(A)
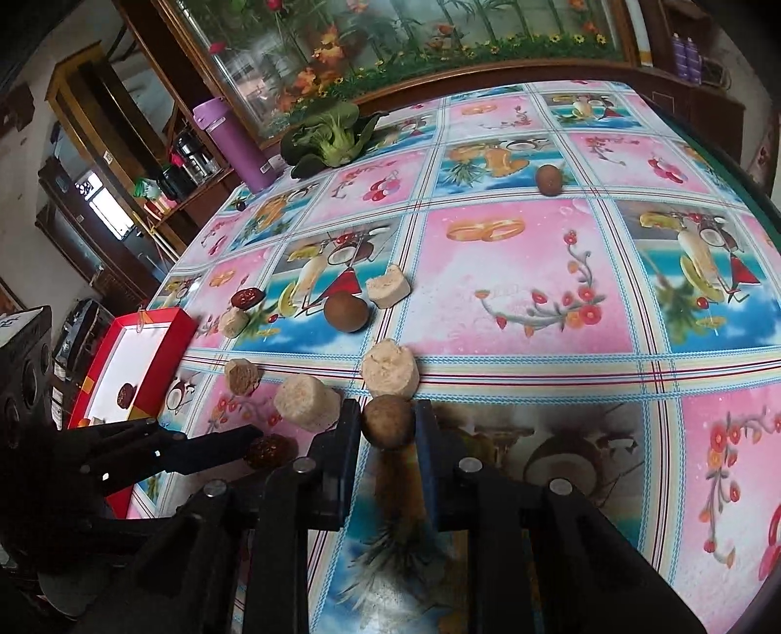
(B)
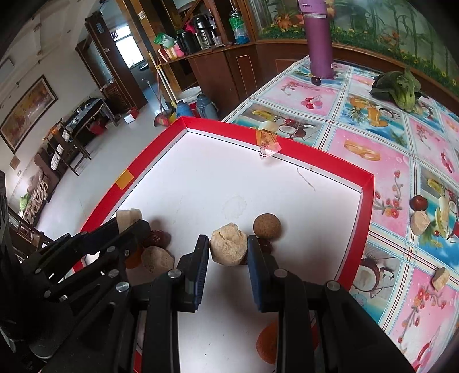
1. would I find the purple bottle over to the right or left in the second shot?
right
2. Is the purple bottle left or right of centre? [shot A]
left
